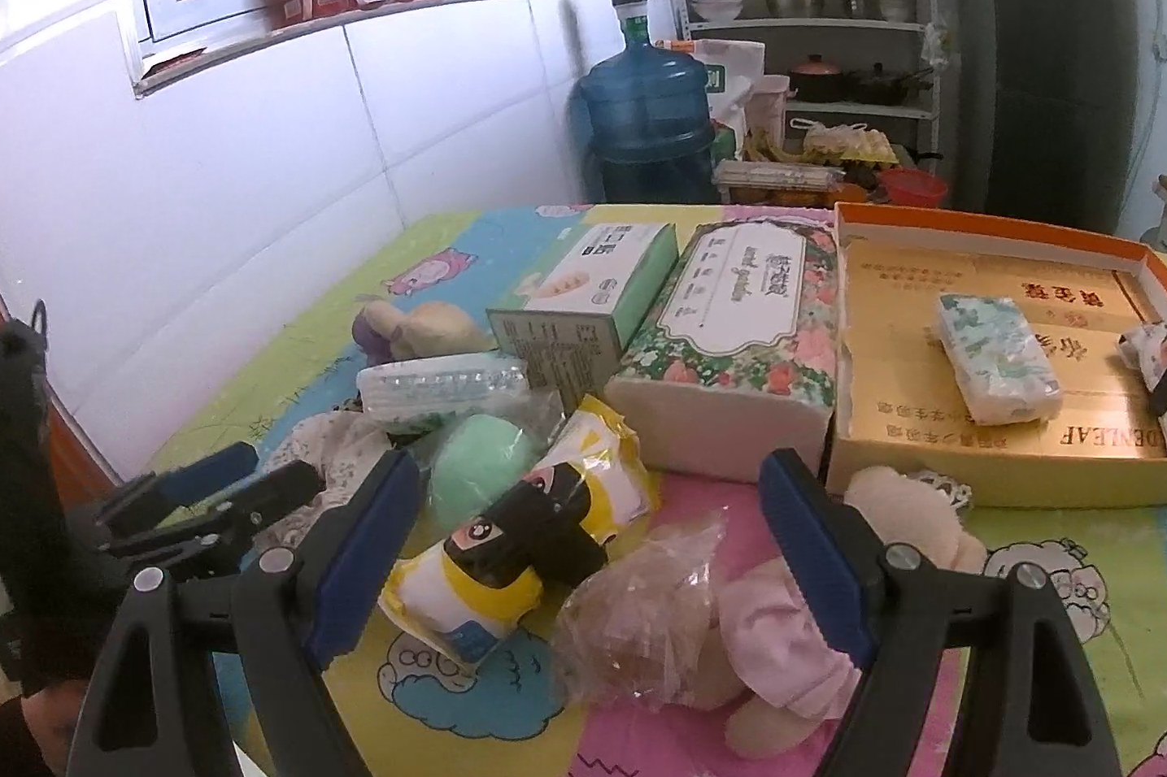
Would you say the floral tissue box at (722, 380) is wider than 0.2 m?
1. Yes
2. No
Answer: 2
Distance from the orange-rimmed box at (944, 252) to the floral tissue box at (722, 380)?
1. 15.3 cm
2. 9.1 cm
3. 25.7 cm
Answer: 3
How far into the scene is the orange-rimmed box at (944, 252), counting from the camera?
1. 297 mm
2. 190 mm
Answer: 1
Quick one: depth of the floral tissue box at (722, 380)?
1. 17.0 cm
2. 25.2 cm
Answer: 1
